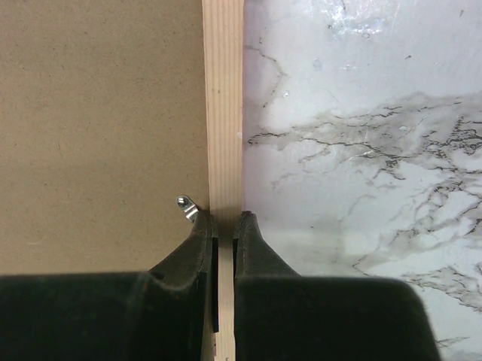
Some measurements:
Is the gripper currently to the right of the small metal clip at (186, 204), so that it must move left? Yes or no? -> yes
